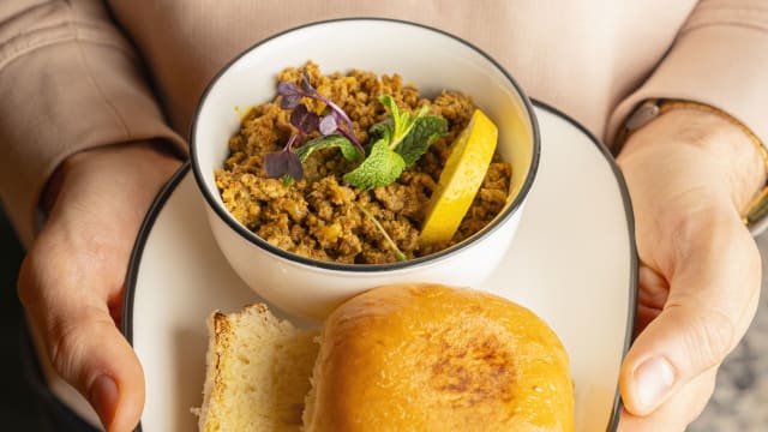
Depth to the lemon wedge at (460, 179), please. No need to be exact. Reply in plain English. Maybe 47 centimeters.
I need to know: is the surface at (550, 232) over 27 centimeters from the camera? (Y/N) Y
is the bowl's black rim at (389, 265) behind the white ceramic bowl at (377, 57) depth-wise
(Y/N) N
Could you estimate how far the surface at (588, 57) is from the camera? No need to be exact. Reply in plain English. Somewhere near 57 centimeters.
The bowl's black rim at (389, 265) from the lemon wedge at (460, 179), distance? No need to be exact. Reply in plain English. ~5 centimeters
Which one is closer to the lens, the surface at (429, 214) or the surface at (516, 19), in this image? Reply in plain English. Pretty sure it's the surface at (429, 214).
